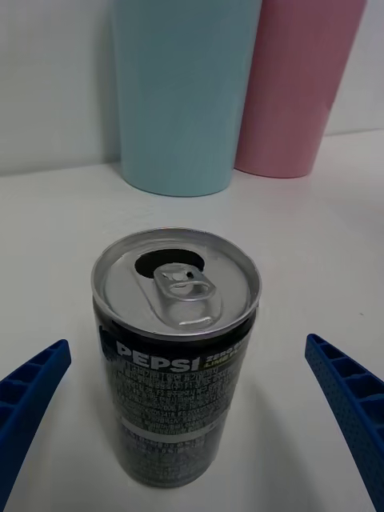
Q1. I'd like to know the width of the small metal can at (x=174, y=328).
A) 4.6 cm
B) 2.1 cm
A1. A

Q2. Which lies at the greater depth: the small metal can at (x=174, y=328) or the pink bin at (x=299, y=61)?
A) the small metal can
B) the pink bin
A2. B

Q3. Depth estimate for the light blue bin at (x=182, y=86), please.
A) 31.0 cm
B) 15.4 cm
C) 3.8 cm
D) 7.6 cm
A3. A

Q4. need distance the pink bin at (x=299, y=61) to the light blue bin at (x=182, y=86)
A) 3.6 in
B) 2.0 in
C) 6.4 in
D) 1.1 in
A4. C

